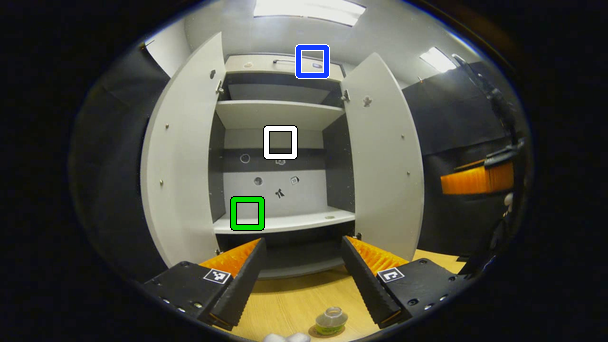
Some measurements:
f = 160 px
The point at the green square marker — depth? around 612 mm
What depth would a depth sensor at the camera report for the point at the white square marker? around 685 mm
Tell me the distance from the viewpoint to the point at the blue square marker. around 485 mm
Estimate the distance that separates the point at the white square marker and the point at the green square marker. around 394 mm
